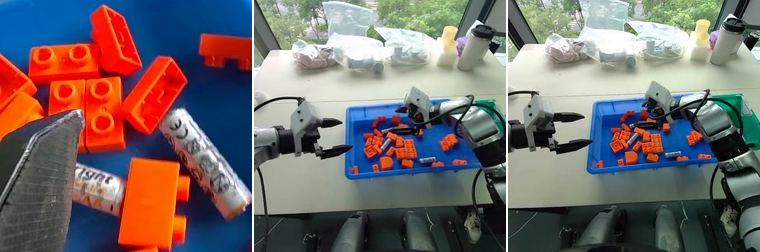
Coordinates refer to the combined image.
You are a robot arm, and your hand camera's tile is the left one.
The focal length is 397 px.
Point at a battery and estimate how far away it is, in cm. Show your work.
Pixel: (207, 163)
Edges: (168, 113), (243, 211)
Apparent size = √((243 - 168)² + (211 - 113)²) = 123 px
Physical size ≈ 4.6 cm
Depth = focal length × physical size / apparent size = 397 × 4.6 / 123 = 14.8 cm
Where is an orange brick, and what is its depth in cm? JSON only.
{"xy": [149, 203], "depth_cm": 13.9}
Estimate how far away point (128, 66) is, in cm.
17.3
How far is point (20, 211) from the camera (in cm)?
6.5
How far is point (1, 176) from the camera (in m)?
0.066
